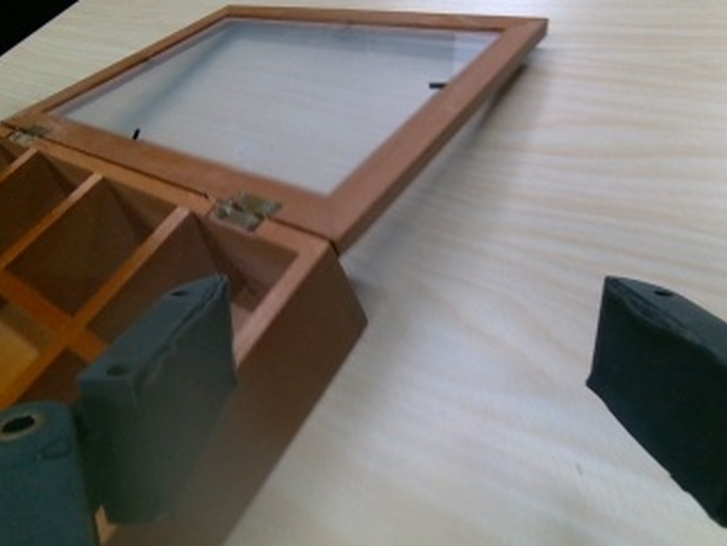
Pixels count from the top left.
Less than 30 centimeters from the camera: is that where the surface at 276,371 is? Yep
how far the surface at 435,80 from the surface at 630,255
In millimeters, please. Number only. 154
